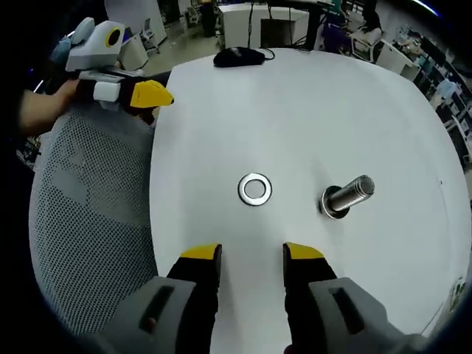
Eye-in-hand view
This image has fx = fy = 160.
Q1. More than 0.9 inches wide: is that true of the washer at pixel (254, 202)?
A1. yes

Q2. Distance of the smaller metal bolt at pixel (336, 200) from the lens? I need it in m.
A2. Roughly 0.130 metres.

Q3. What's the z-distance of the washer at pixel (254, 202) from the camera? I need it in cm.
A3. I'd say 16.2 centimetres.

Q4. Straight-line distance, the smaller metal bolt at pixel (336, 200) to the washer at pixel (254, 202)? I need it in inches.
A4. The distance is about 3.3 inches.

